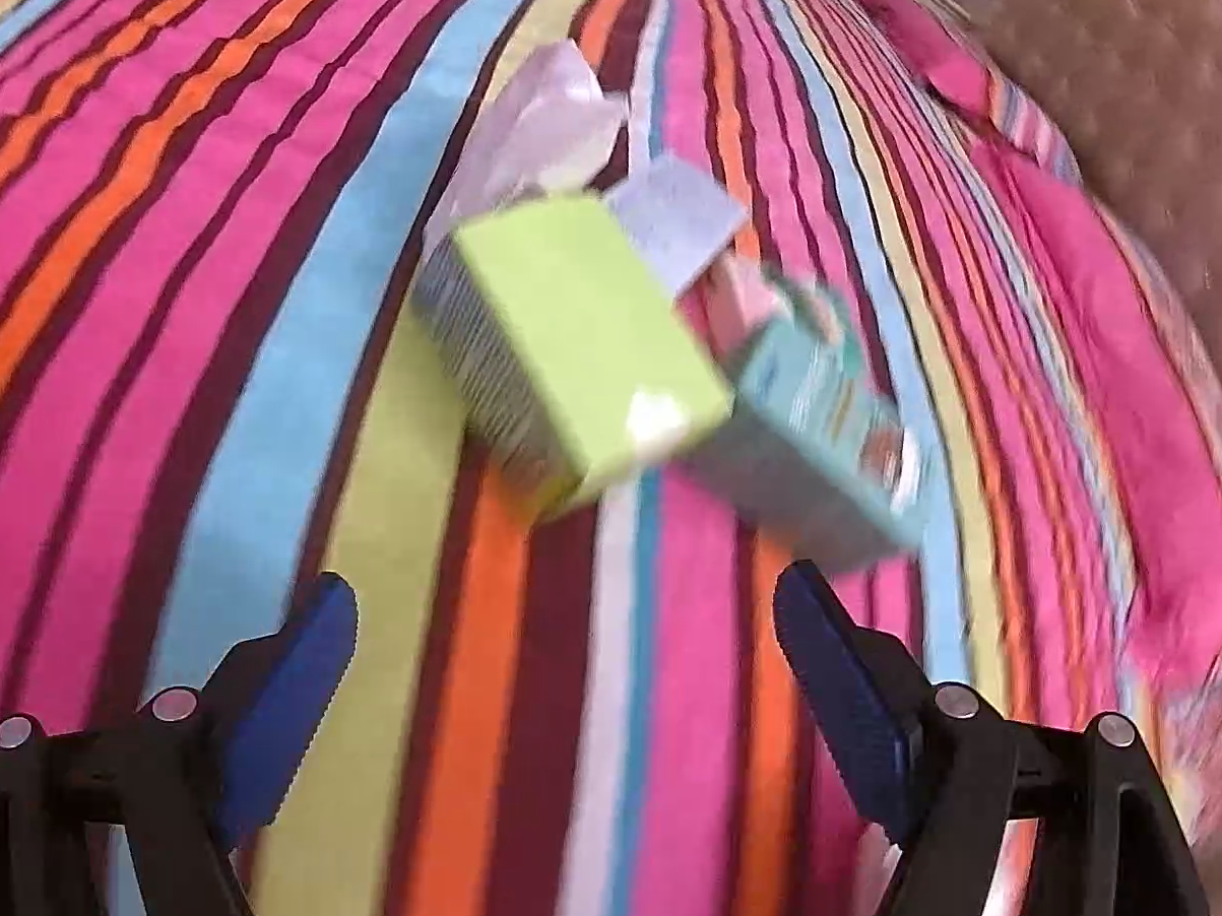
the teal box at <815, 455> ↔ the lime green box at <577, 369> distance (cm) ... 7.8
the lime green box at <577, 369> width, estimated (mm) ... 66
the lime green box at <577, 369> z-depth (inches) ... 6.2
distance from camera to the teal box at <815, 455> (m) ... 0.177
